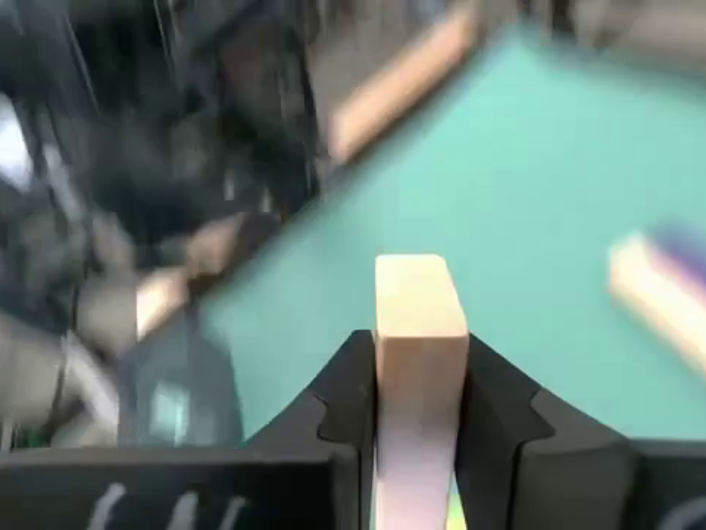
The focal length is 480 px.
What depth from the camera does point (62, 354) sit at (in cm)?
62.4

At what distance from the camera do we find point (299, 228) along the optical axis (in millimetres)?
684

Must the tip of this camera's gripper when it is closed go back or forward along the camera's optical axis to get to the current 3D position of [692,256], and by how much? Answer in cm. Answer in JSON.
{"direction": "forward", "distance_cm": 22.8}

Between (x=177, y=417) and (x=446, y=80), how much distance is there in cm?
55.1

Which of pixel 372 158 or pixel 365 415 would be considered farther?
pixel 372 158

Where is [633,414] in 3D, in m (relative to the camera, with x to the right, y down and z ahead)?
(0.186, 0.099, 0.314)

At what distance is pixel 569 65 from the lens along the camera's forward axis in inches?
21.67

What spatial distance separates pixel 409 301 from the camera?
0.305 feet

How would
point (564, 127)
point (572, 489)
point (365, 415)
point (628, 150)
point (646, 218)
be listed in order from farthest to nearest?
1. point (564, 127)
2. point (628, 150)
3. point (646, 218)
4. point (365, 415)
5. point (572, 489)

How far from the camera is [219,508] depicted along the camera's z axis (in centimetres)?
3.6

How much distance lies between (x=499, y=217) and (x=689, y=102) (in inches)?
7.60

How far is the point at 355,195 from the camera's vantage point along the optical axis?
0.654 meters

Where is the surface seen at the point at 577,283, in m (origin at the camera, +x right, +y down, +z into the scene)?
(0.185, 0.015, 0.392)

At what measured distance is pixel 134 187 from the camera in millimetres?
197

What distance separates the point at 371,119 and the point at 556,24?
0.267 meters

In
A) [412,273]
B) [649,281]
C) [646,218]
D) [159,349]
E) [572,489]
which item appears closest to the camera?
[572,489]

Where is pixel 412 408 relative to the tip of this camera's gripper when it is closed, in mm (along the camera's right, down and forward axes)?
(0, 6, -24)

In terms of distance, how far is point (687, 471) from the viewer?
0.035 meters

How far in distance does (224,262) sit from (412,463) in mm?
663

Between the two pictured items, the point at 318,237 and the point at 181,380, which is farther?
the point at 318,237

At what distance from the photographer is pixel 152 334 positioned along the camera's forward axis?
623 millimetres

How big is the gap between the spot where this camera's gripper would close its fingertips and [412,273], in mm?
18

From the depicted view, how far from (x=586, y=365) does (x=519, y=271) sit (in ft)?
0.354

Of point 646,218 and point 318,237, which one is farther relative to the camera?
point 318,237

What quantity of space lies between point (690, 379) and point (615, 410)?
0.164 feet

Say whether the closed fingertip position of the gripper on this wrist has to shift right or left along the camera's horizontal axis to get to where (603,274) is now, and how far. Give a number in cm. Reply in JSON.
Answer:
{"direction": "right", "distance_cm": 19.2}

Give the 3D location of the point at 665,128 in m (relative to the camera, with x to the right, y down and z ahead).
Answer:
(0.283, -0.123, 0.429)
